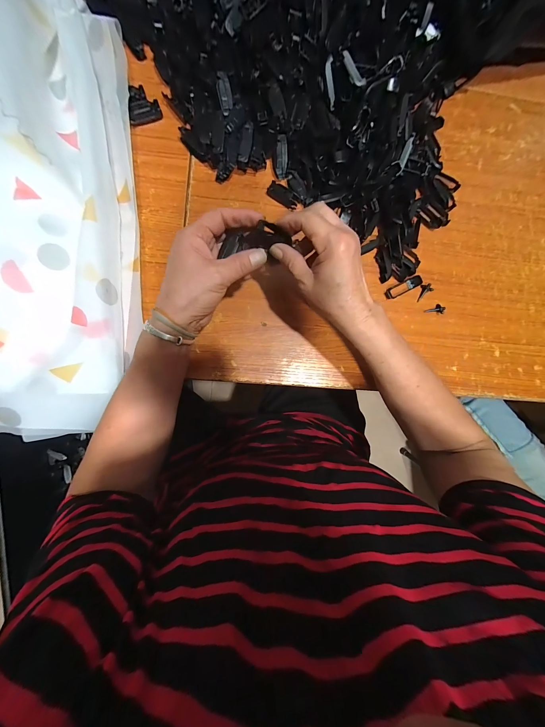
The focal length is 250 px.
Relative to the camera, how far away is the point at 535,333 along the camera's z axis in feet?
1.318

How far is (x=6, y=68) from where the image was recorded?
0.259 m

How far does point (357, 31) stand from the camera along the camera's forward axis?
1.106 ft

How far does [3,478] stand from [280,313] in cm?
76.1

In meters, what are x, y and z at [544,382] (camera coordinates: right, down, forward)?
(0.431, 0.030, 0.396)

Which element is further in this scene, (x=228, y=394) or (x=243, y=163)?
(x=228, y=394)

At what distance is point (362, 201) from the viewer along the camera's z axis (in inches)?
14.31

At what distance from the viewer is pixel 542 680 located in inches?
4.96

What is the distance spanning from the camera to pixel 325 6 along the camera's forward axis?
0.321m

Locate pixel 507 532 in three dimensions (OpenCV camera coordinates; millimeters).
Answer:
(181, 131, 193)

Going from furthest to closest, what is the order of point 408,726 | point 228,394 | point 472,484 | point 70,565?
1. point 228,394
2. point 472,484
3. point 70,565
4. point 408,726

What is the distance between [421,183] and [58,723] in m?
0.609

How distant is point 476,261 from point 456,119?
0.234 m

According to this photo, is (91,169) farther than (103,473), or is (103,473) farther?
(91,169)

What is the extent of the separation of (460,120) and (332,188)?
0.895 ft

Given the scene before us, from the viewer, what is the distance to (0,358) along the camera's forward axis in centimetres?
29.2

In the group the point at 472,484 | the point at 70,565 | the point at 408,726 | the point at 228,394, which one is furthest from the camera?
the point at 228,394

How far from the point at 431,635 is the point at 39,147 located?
0.565 meters

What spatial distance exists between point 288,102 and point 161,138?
0.184 metres

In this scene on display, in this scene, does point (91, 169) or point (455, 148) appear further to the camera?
point (455, 148)

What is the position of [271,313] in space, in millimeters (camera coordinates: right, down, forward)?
(-2, -73, 367)

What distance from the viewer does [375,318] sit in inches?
10.53

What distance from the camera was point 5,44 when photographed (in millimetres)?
258
